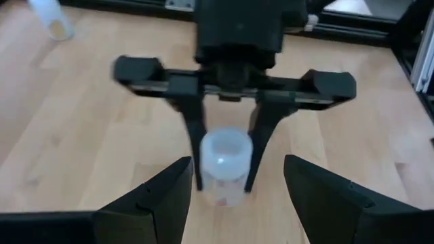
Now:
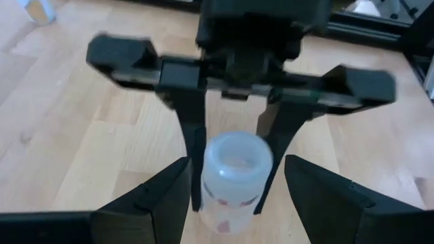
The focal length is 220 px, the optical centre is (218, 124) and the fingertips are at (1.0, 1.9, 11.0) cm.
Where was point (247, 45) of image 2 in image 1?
[231, 60]
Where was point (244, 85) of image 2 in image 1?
[234, 90]
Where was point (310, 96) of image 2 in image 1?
[288, 96]
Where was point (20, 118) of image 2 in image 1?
[50, 124]
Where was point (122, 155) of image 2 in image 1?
[137, 151]
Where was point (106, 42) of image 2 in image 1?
[125, 61]
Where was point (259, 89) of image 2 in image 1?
[248, 92]
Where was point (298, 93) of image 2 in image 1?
[277, 94]
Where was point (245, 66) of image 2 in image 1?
[231, 76]
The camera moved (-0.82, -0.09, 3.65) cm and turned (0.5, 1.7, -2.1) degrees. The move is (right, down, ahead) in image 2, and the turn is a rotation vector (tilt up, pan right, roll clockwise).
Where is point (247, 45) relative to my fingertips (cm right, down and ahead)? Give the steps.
In image 1: (231, 60)
Lens distortion: small
With the camera's turn undone = (231, 60) rotated by (-0.5, -1.7, 2.1) degrees = (227, 63)
Shift in x = 227 - 247 = -20 px
Pixels from centre = 227 - 218 = 9 px
Depth = (focal length × move right - pixels from centre × move ahead) / shift = (220 × (-0.82) - 9 × 3.65) / (-20) = (-180.4 - 32.85) / (-20) = -213.25 / (-20) = 10.7 cm
Right of the camera = (x - centre x) × depth / focal length = (247 - 218) × 10.7 / 220 = 1.4 cm
Down from the camera = (y - centre y) × depth / focal length = (45 - 124) × 10.7 / 220 = -3.8 cm
From the fingertips = (right, down, depth) - fingertips = (1.4, -3.8, 10.7) - (1.0, 1.9, 11.0) = (0.4, -5.7, -0.3) cm
Between the fingers? no
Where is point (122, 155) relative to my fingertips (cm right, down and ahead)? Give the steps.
In image 1: (137, 151)
Lens distortion: small
With the camera's turn undone = (137, 151) rotated by (-0.5, -1.7, 2.1) degrees = (128, 150)
Shift in x = 128 - 122 = 6 px, too small to triangulate
Depth by eye ≈ 21.9 cm
Right of the camera = (x - centre x) × depth / focal length = (122 - 218) × 21.9 / 220 = -9.6 cm
Down from the camera = (y - centre y) × depth / focal length = (155 - 124) × 21.9 / 220 = 3.1 cm
From the fingertips = (right, down, depth) - fingertips = (-9.6, 3.1, 21.9) - (1.0, 1.9, 11.0) = (-10.6, 1.2, 10.9) cm
Between the fingers? no
